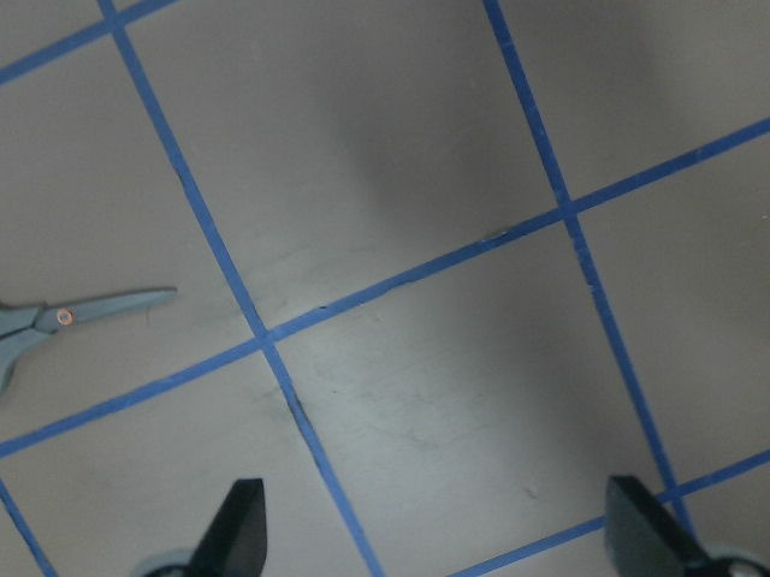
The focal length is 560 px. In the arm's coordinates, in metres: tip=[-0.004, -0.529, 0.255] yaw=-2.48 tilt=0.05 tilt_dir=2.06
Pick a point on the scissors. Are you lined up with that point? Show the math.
Scissors: pixel (28, 325)
Going straight down, the gripper lands at: (408, 314)
Offset right in the image: about -0.275 m
Offset up in the image: about -0.002 m
Image right, in the arm's axes = (cos(yaw), sin(yaw)) = (cos(-2.48), sin(-2.48)) = (-0.789, -0.614)
Image up, in the arm's axes = (-sin(yaw), cos(yaw)) = (0.614, -0.789)
Move = offset right * image right + offset up * image up = -0.275 * (-0.789, -0.614) + (-0.002) * (0.614, -0.789) = (0.216, 0.170) m
Goal = tip + move = (-0.004, -0.529) + (0.216, 0.170) = (0.212, -0.359) m
Distance to move = sqrt(0.216^2 + 0.170^2) = 0.275 m
Lined up (within 0.02 m)? 0.275 >= 0.02, so no
